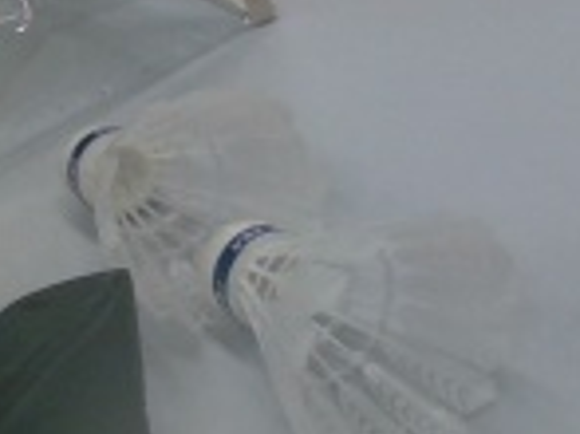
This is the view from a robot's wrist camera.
foreground pick, point (155, 76) vs point (503, 254) = point (503, 254)
point (53, 88) distance from viewpoint (cm) = 33
point (428, 191) range from camera (cm) = 26
point (428, 191) → point (155, 76) length (cm) = 12
dist point (53, 88) to point (159, 321) (cm) = 13
depth gap point (37, 96) vs point (479, 416) (cm) = 13
